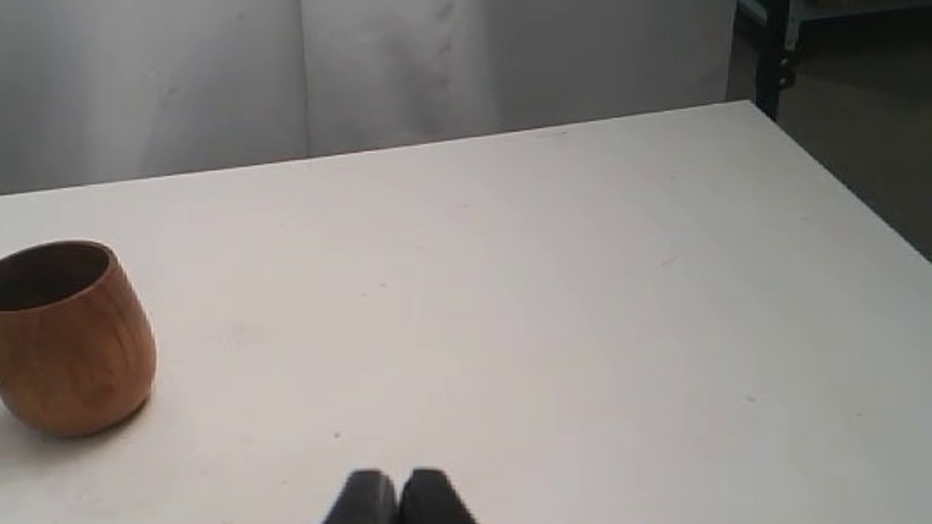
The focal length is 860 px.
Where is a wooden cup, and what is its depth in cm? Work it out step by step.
Pixel: (62, 336)
Endpoints: (29, 249), (102, 432)
Size in pixels = √((102 - 29)² + (432 - 249)²) = 197 px
Real size ≈ 9.7 cm
Depth = focal length · real size / size in pixels = 860 · 9.7 / 197 = 42.3 cm
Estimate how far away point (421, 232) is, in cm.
56.4
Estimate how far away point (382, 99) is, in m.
0.826
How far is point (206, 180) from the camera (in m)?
0.671
